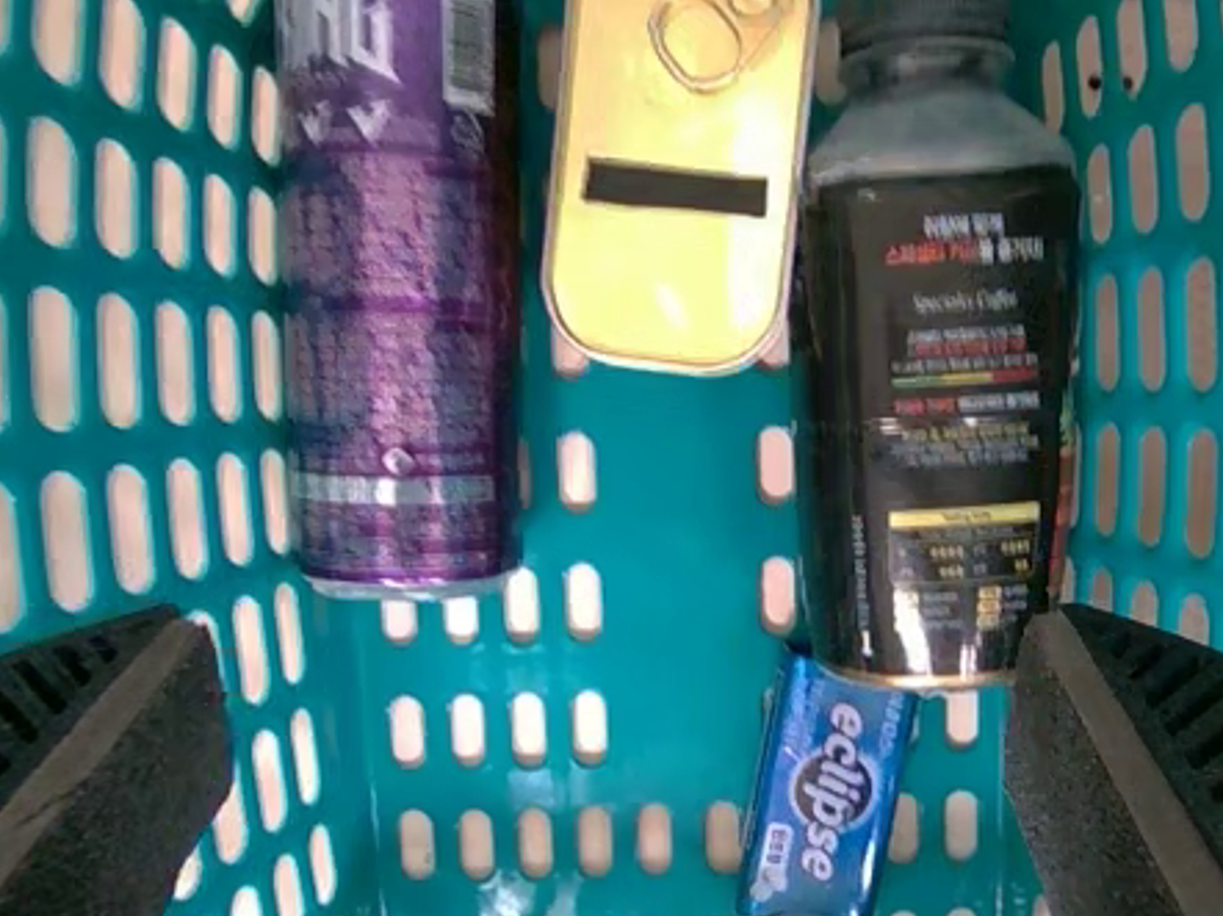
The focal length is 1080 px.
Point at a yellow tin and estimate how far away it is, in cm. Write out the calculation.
Position in the image: (682, 148)
Edge pixels: (555, 129), (802, 152)
Span in pixels = sqrt((802 - 555)^2 + (152 - 129)^2) = 248 px
True span ≈ 5.7 cm
Distance from the camera = focal length * true span / span in pixels = 1080 * 5.7 / 248 = 24.8 cm
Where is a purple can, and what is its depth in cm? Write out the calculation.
Position in the image: (399, 255)
Edge pixels: (283, 247), (516, 247)
Span in pixels = 516 - 283 = 233 px
True span ≈ 5.4 cm
Distance from the camera = focal length * true span / span in pixels = 1080 * 5.4 / 233 = 25.0 cm
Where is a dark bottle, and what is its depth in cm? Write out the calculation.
Position in the image: (939, 391)
Edge pixels: (807, 322), (1073, 330)
Span in pixels = sqrt((1073 - 807)^2 + (330 - 322)^2) = 266 px
True span ≈ 5.9 cm
Distance from the camera = focal length * true span / span in pixels = 1080 * 5.9 / 266 = 24.0 cm
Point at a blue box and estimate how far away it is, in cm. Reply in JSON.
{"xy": [828, 795], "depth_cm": 29.7}
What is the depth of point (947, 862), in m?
0.326
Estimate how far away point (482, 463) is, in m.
0.261
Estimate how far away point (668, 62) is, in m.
0.246
